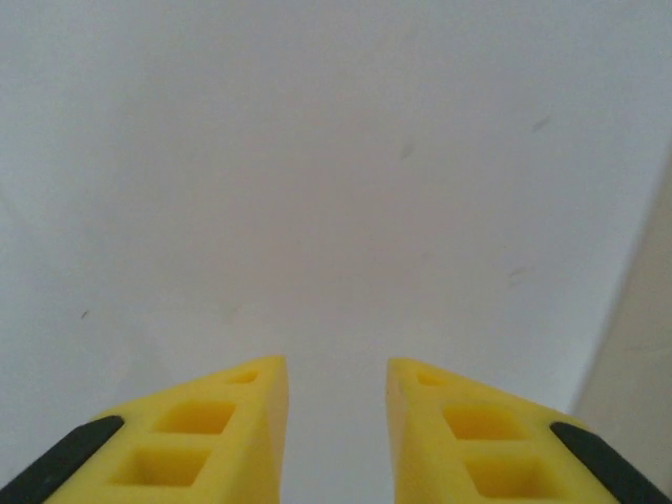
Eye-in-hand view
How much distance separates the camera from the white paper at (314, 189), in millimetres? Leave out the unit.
112
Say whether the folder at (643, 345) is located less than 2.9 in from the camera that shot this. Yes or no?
no
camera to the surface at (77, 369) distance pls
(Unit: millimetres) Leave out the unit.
115
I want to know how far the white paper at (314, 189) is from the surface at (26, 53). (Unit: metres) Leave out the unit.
0.081
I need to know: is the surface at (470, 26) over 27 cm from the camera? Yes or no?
no
